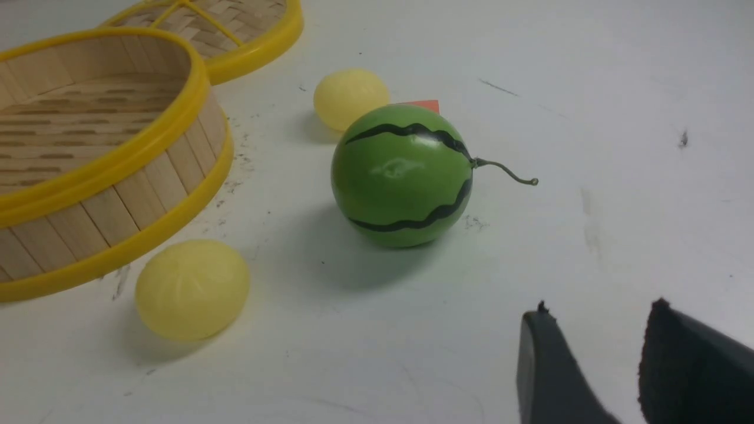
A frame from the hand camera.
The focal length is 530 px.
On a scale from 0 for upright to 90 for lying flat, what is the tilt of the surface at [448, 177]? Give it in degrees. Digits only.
20
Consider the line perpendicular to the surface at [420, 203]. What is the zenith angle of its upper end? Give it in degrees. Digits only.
79
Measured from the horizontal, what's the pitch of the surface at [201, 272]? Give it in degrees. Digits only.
25
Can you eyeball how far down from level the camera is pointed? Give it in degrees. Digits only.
42
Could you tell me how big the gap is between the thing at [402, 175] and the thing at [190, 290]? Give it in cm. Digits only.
5.5
